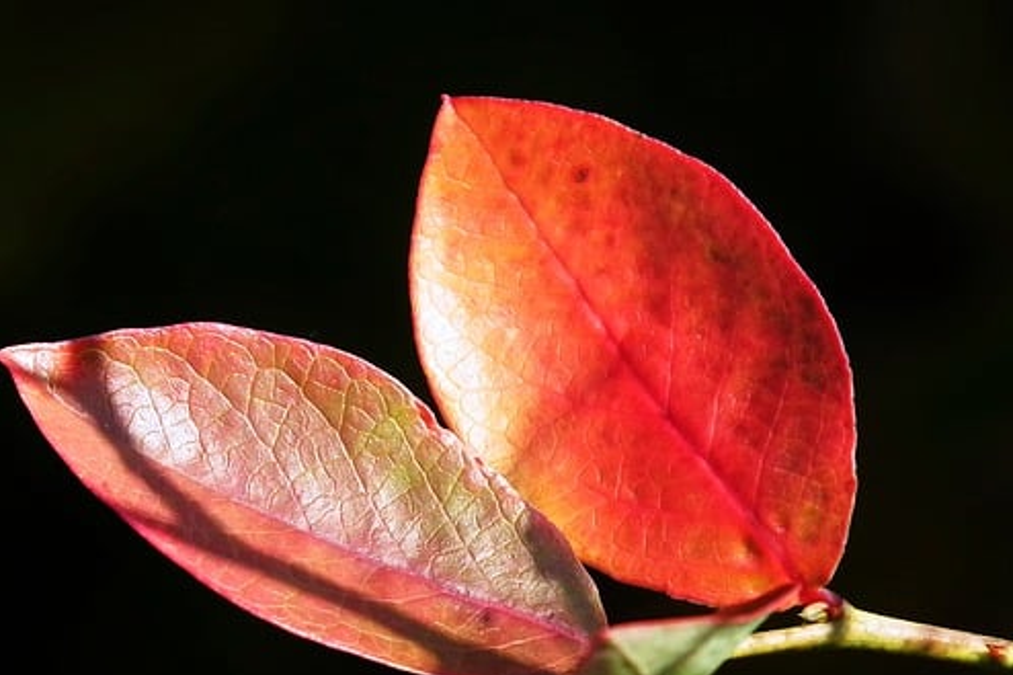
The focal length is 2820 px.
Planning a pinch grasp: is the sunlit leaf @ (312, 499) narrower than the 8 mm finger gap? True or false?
False.
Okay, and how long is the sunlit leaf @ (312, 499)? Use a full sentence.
Tip to tip, the sunlit leaf @ (312, 499) measures about 44 mm.
